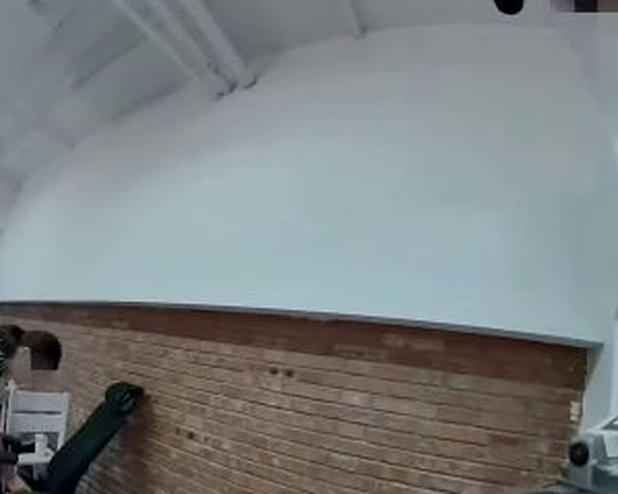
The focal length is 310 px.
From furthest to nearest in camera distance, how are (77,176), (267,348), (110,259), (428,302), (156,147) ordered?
(77,176) > (156,147) > (110,259) > (267,348) > (428,302)

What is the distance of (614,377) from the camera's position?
1.879 feet

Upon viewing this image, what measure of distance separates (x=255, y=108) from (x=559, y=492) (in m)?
1.978

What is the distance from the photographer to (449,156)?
1166 millimetres

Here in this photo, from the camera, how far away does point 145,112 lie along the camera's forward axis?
2514 millimetres

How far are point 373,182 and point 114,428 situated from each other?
4.962 ft

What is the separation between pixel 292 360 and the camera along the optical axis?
1.178 metres

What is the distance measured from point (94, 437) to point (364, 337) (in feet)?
4.354

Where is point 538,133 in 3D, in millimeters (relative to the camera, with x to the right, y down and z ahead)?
(849, -501, 1077)

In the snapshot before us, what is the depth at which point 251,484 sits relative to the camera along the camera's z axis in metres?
0.994

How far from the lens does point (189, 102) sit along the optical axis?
221.8 centimetres

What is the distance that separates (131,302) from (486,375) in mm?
1738

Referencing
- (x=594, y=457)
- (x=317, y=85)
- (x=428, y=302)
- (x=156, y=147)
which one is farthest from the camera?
(x=156, y=147)

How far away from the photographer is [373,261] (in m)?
1.085

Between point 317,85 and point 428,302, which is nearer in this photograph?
point 428,302

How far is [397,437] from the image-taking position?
884 millimetres

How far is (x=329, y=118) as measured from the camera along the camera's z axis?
1.511 metres

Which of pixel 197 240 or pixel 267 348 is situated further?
pixel 197 240

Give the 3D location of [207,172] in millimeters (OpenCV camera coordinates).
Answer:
(-530, -408, 1714)

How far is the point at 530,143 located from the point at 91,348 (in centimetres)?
258.2

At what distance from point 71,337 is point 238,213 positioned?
168.2cm

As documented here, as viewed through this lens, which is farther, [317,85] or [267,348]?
[317,85]

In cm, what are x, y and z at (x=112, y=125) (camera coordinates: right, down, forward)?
(-177.9, -122.3, 279.6)
